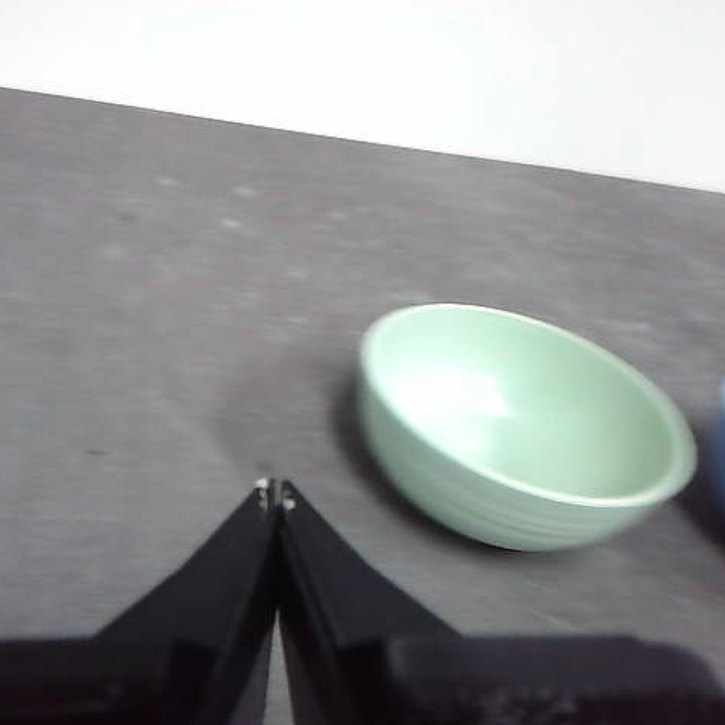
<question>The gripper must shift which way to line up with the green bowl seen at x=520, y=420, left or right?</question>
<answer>right</answer>
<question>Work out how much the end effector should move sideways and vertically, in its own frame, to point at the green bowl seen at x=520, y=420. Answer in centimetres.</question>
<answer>right 12.5 cm / down 8.0 cm</answer>
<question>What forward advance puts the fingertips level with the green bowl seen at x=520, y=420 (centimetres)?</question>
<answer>20.8 cm</answer>
